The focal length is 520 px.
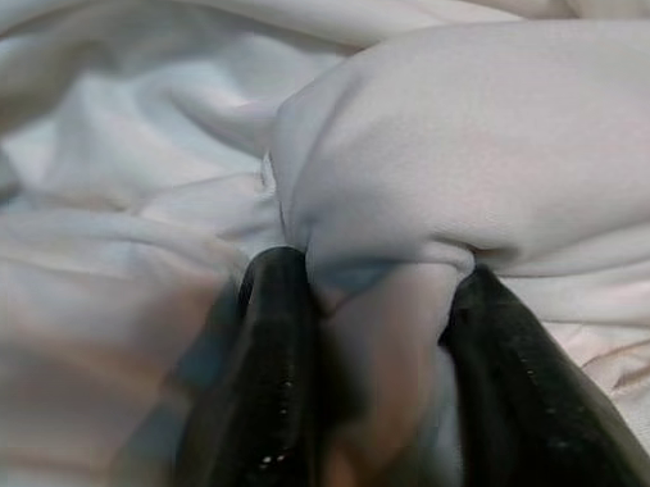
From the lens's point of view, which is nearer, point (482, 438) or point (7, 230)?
point (482, 438)

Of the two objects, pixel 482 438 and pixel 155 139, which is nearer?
pixel 482 438

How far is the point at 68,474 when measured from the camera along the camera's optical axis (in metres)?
0.068

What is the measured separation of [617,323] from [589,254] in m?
0.022

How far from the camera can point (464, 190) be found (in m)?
0.074

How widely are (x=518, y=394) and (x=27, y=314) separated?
7.5 cm

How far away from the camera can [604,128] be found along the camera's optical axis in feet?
0.257

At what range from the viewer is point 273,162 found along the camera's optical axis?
9.6 centimetres

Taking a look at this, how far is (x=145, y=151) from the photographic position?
0.103m

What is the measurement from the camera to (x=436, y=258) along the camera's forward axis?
75 mm

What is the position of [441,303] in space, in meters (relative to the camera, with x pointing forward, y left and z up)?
(0.075, -0.017, -0.009)

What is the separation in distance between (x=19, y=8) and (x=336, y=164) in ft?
0.184

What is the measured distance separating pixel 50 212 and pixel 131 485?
5.4 cm

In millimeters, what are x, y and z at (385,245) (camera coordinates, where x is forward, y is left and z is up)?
(72, -8, 0)

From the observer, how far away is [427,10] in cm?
9.6

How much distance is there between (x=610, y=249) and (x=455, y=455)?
4.2 cm

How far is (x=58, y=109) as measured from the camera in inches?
3.97

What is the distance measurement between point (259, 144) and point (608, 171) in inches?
2.44

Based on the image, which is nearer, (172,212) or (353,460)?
(353,460)

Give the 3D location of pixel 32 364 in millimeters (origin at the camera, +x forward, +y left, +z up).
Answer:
(80, 45, -19)

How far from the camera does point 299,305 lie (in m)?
0.074
